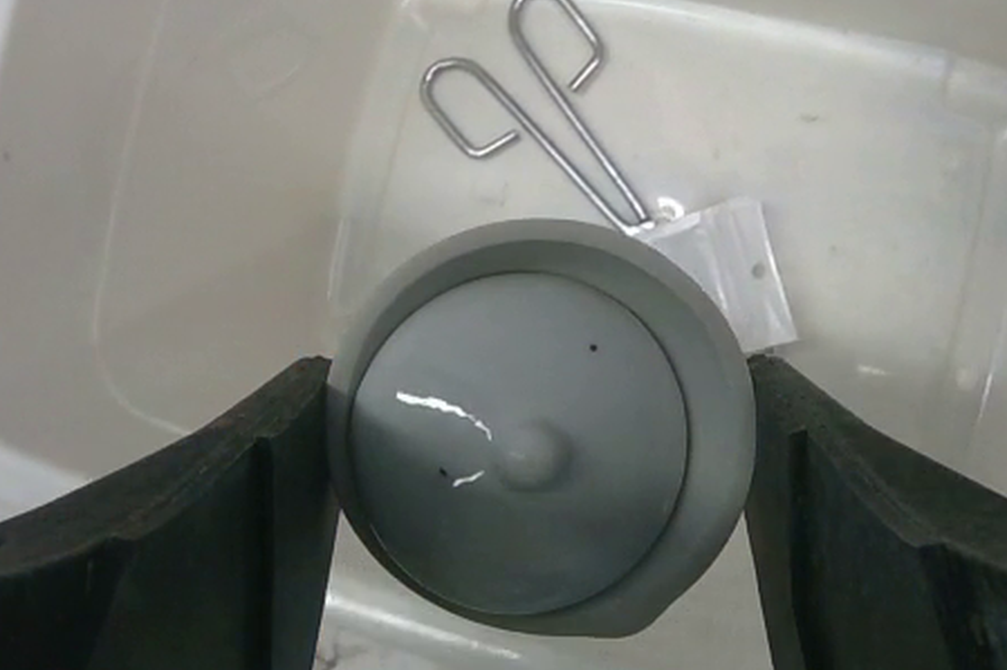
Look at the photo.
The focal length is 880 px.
1. Looking at the small round lid near (519, 413), how wide is it? Use a full sentence.
A gripper closing on the small round lid near (519, 413) needs an opening of about 4.5 centimeters.
